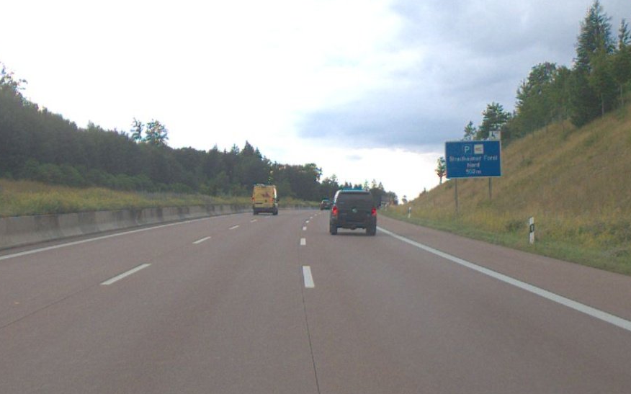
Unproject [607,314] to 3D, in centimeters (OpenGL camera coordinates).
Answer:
(390, -150, -1563)

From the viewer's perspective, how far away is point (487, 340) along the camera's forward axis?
1257 centimetres

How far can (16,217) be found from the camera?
109ft

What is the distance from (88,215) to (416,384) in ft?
120

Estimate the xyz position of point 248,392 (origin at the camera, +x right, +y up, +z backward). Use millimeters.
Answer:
(-518, -1450, -9021)

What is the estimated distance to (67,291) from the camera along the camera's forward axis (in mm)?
18030

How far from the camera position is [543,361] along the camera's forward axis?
433 inches

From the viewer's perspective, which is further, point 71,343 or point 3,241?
point 3,241

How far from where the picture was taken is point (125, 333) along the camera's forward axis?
12.7 meters

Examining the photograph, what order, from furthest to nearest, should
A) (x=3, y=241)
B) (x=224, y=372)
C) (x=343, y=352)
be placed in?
(x=3, y=241)
(x=343, y=352)
(x=224, y=372)

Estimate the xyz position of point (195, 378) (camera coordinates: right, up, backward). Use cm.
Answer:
(-100, -144, -964)

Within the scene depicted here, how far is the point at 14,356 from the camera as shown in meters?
10.8

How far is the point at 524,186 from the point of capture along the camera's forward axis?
7750 centimetres

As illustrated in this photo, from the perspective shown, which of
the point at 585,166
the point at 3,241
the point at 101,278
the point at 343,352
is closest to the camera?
the point at 343,352

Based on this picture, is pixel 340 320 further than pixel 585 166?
No

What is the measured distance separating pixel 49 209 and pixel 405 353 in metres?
28.8

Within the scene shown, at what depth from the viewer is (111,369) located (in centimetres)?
1008

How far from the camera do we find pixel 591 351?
38.6 ft

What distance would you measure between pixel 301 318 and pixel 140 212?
147 ft

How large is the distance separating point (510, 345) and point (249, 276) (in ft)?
32.6

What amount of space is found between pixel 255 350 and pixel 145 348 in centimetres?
109

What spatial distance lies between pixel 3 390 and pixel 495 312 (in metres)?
8.22

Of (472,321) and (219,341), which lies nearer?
(219,341)
